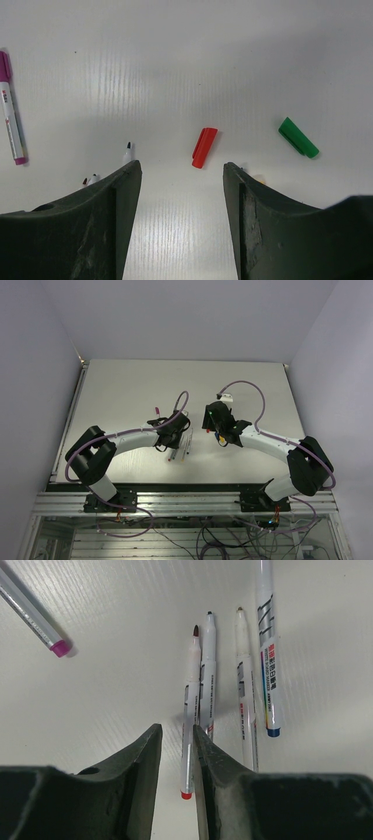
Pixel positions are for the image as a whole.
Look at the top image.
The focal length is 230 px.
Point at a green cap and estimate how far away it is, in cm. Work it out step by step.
Position in the image: (298, 137)
Endpoints: (281, 123), (315, 156)
Size in the image = √((315 - 281)² + (156 - 123)²) = 47 px
True size ≈ 4.1 cm
Depth = focal length × true size / size in the image = 230 × 4.1 / 47 = 20.1 cm
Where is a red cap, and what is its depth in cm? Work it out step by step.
Position in the image: (204, 147)
Endpoints: (194, 166), (210, 127)
Size in the image = √((210 - 194)² + (166 - 127)²) = 42 px
True size ≈ 4.1 cm
Depth = focal length × true size / size in the image = 230 × 4.1 / 42 = 22.5 cm
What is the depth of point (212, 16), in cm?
22.9
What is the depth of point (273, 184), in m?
0.216
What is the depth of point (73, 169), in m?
0.256
